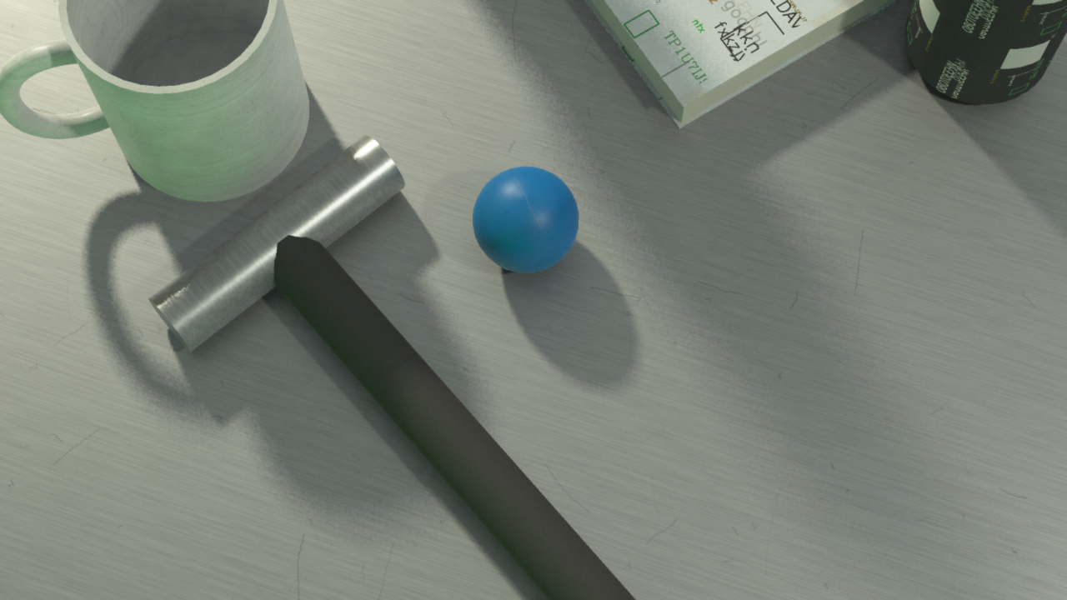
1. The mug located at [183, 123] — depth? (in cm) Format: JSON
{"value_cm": 69.5}
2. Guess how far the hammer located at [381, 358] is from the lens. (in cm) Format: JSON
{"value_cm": 71.2}
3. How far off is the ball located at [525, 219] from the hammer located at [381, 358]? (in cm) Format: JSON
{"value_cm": 7.8}
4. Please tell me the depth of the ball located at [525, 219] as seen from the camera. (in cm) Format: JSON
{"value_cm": 71.5}
